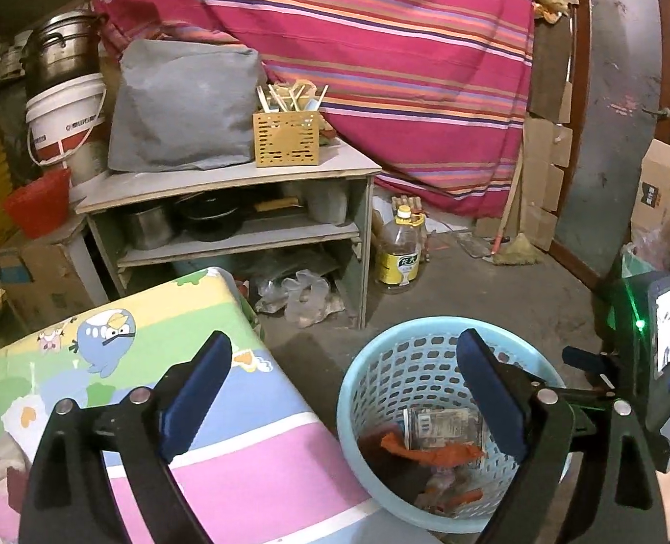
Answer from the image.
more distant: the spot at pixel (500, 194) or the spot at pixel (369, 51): spot at pixel (500, 194)
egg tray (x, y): Not found.
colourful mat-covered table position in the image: (245, 456)
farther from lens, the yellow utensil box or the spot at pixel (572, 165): spot at pixel (572, 165)
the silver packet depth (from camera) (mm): 377
